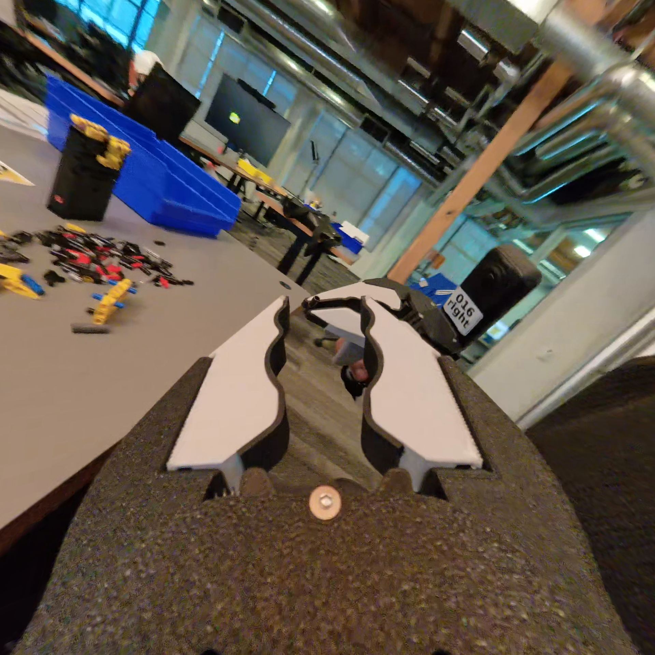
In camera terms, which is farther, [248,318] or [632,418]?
[248,318]

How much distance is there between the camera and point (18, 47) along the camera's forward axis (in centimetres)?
251.0

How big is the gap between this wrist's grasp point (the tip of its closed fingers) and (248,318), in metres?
0.289

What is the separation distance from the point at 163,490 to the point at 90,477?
166 millimetres

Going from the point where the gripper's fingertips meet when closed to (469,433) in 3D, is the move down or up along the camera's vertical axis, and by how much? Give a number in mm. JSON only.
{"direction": "down", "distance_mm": 41}

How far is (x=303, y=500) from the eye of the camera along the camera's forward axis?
53 mm

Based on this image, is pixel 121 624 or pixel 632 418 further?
pixel 632 418

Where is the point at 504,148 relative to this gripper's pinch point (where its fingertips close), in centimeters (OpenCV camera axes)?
(155.7, -156.4, 226.7)

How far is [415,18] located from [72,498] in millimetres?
4849

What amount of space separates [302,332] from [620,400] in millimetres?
2177

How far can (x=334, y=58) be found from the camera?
171.46 inches

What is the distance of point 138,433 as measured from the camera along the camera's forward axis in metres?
0.068

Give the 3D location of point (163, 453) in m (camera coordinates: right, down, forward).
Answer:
(-0.038, 0.029, 0.064)

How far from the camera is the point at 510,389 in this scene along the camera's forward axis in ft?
9.012

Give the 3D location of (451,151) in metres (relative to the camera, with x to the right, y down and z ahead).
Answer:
(2.077, -2.951, 4.602)

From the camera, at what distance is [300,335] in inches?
90.25

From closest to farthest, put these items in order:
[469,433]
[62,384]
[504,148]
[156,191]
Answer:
1. [469,433]
2. [62,384]
3. [156,191]
4. [504,148]

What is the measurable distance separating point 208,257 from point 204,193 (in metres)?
0.228

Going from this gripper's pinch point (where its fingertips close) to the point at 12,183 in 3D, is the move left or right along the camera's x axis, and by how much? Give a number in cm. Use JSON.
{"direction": "left", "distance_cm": 37.9}

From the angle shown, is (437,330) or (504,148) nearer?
(437,330)

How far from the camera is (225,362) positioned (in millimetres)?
91

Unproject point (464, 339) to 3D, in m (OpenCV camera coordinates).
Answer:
(0.132, 0.012, 0.265)

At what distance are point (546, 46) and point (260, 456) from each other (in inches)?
122.89

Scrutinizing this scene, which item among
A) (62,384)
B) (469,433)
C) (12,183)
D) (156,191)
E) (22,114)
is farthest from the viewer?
(22,114)

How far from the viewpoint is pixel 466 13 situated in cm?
202.4

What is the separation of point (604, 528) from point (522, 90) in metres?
4.077

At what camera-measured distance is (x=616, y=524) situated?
0.167 meters
